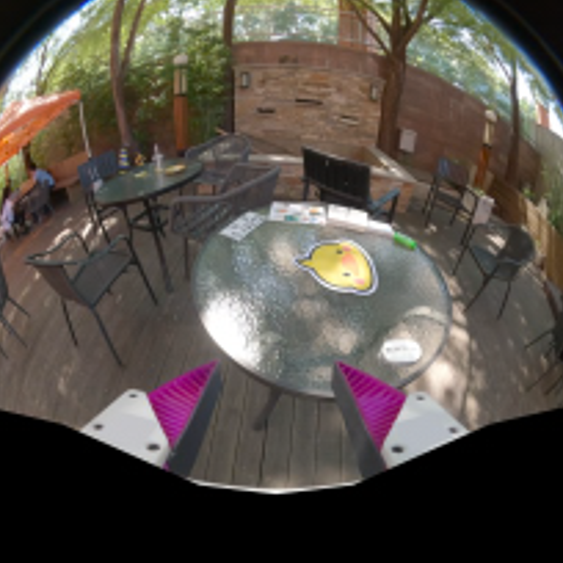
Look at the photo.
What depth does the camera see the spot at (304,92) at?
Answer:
3.17m
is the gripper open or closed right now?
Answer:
it's open
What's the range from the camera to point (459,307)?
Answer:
1.57m
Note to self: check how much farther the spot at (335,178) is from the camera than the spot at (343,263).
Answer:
0.60m
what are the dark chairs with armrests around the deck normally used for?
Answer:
they're for sitting on outdoors, like when you're eating or relaxing at a table.
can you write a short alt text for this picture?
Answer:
a gripper with magenta-ribbed fingers faces a round glass patio table on a shady wooden deck.
